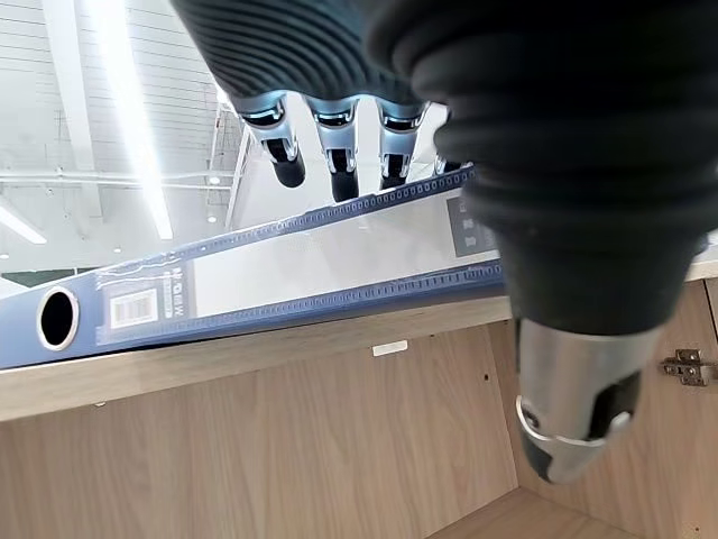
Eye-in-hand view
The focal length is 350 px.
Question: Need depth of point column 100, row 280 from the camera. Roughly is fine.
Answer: 13 centimeters.

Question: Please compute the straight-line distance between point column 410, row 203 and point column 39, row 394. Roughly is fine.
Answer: 14 centimeters.

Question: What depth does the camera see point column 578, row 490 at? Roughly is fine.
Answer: 50 centimeters.

